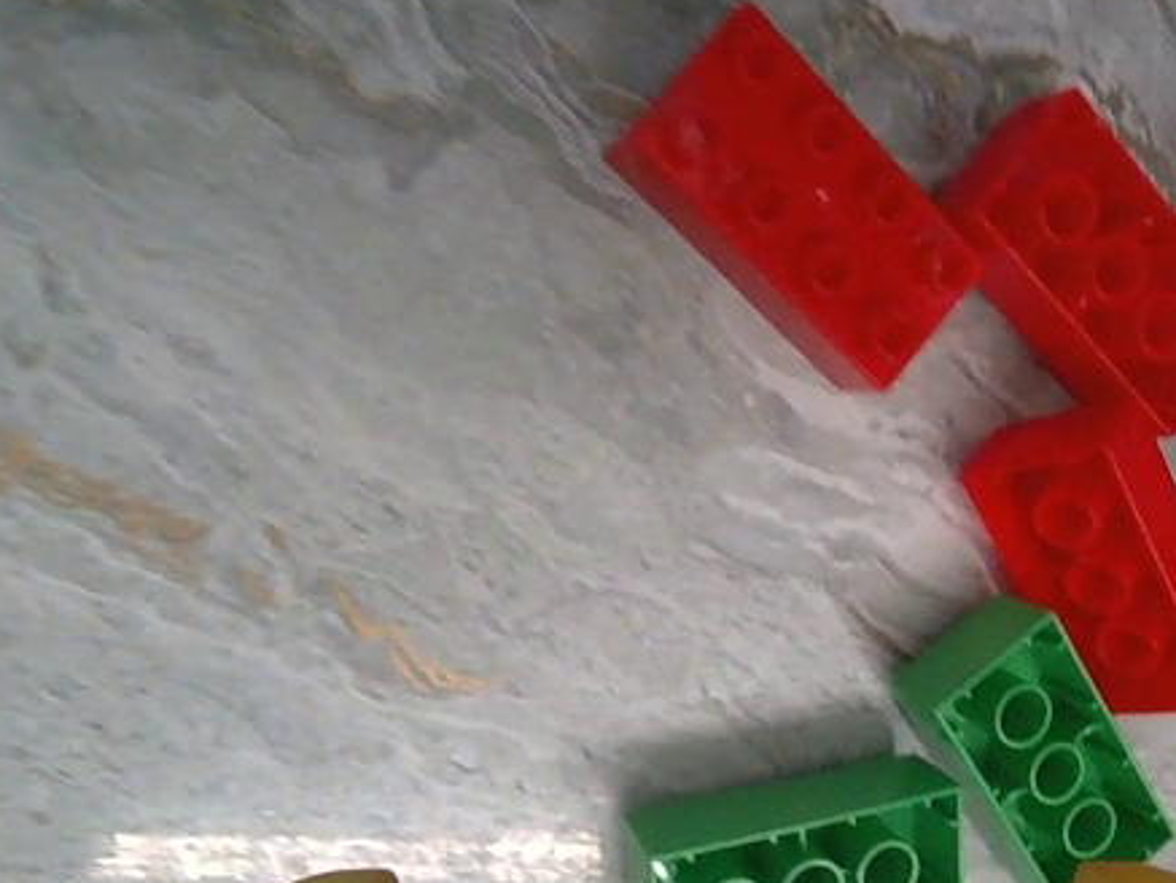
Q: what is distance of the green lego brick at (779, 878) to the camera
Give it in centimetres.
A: 19.8 centimetres
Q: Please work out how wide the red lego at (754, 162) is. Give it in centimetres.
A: 3.5 centimetres
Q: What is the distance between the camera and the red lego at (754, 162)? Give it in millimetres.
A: 177 millimetres
